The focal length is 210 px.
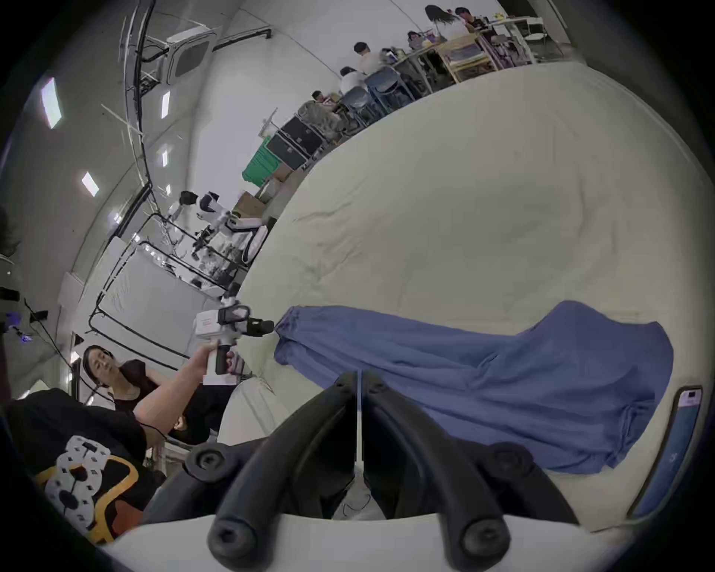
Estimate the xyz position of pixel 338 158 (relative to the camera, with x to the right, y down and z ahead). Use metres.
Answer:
(-0.115, -0.768, 1.126)

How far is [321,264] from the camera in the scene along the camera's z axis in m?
0.572

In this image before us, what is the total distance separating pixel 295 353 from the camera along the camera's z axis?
0.445 m

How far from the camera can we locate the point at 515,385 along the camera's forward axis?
0.160 m

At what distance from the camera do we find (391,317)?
33.1 cm

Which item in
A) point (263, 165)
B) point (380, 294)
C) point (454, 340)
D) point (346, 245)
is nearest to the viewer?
point (454, 340)

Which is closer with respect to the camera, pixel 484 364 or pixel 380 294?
pixel 484 364

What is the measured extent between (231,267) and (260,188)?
4705 millimetres

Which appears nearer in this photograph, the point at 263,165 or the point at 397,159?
the point at 397,159

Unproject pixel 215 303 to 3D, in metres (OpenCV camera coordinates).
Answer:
(-1.455, 0.176, 1.851)

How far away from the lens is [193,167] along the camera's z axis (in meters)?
6.880

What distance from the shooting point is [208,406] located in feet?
2.138

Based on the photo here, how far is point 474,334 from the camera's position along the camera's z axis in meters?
0.224

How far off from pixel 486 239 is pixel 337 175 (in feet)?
2.731

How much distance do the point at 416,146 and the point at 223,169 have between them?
33.501 ft

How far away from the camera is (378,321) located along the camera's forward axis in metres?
0.335

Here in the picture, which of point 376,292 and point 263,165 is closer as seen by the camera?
point 376,292

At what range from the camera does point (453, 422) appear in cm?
18.6

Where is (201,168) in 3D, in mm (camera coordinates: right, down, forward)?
(-7145, -5426, 6991)

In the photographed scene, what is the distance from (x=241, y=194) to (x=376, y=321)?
751.1cm

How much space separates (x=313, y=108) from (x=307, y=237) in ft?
11.452

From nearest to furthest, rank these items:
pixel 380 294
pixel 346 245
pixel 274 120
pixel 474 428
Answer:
pixel 474 428
pixel 380 294
pixel 346 245
pixel 274 120

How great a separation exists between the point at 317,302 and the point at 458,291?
330 mm
